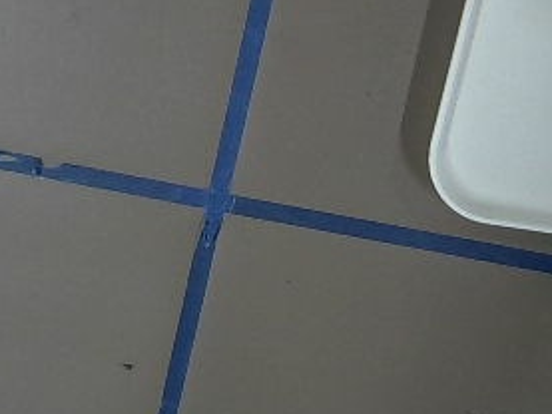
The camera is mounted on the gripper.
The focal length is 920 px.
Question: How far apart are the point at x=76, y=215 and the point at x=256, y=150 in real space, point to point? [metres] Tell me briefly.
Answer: That's roughly 0.096 meters.

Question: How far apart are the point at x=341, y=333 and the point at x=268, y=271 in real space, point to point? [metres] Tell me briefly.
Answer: That's roughly 0.052 meters.

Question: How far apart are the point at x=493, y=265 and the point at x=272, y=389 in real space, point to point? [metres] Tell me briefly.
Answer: That's roughly 0.133 meters.

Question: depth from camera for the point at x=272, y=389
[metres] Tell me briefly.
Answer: It's about 0.501 meters away.

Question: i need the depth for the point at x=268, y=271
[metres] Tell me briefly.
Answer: I'd say 0.472 meters.

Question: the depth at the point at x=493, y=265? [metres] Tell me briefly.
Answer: Estimated at 0.474 meters.

